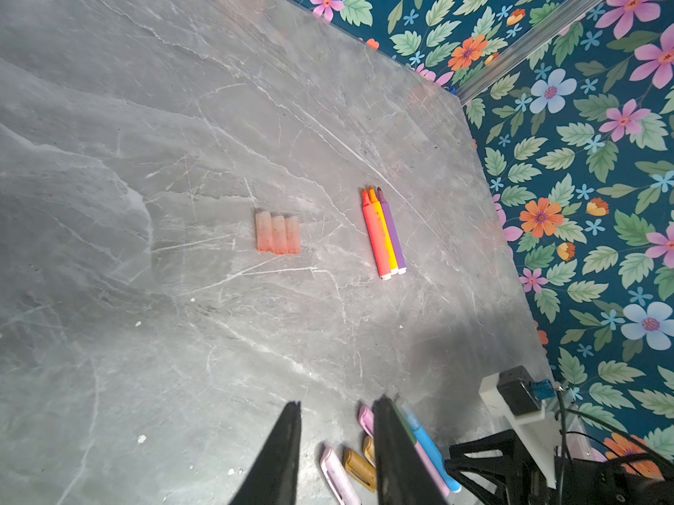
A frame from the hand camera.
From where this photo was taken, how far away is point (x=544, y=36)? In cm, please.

64.3 cm, roughly.

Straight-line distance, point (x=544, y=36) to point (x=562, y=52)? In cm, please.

That's roughly 5.3 cm.

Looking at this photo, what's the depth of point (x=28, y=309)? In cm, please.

Depth: 18.2 cm.

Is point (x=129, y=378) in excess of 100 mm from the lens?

yes

